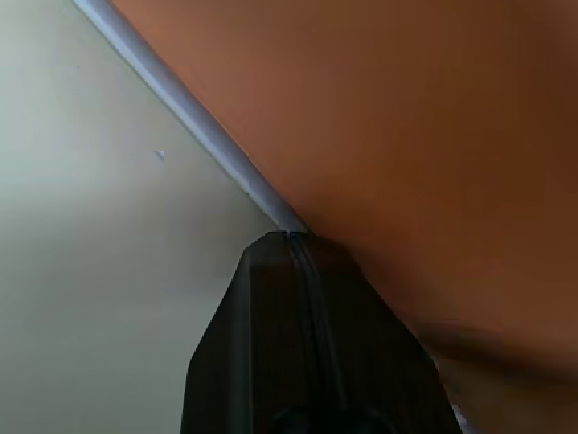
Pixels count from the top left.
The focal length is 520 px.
Question: Not the pixel distance, the real one: how far is the spot at (173, 212) from the spot at (124, 99) in cm? A rough figure will do. Number only.
Answer: 2

Question: Based on this photo, what's the distance between the spot at (82, 20) and the spot at (245, 188) in cm? A rough figure will do. Number only.
Answer: 5

Question: How far is the spot at (82, 20) from where the picture was taken in cm? A rough figure will do. Number only.
Answer: 10

Question: How far off is the spot at (258, 229) from whoever took this picture in cm? A rough figure will do. Number only.
Answer: 10

Question: What's the camera depth reading for the spot at (173, 212) in cm? A rough figure will do. Number only.
Answer: 10

Question: is the spot at (245, 188) further away than 5.8 cm from cam
Write 1 for yes and 0 for no.
Answer: 1

Question: I want to know how far the spot at (278, 195) is from the camera. (in cm) A rough figure will do. Number only.
Answer: 10

